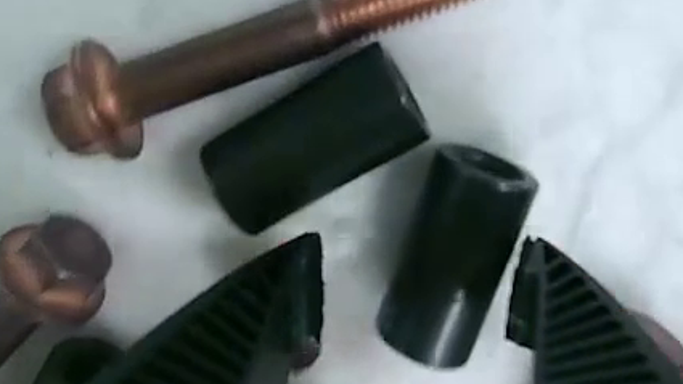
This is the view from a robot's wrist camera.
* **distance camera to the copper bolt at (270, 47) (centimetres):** 11
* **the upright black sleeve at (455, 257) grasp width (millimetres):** 17
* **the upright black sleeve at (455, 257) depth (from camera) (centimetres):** 12
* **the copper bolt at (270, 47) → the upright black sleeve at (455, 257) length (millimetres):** 45
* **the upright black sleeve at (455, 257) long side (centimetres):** 4
